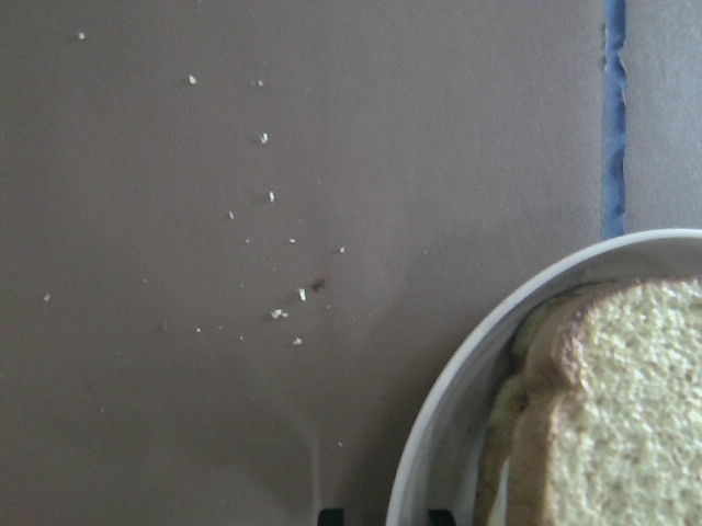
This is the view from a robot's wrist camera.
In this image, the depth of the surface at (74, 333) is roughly 0.152 meters.
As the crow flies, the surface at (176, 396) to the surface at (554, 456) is 0.109 meters.
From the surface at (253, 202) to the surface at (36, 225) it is 0.064 meters.
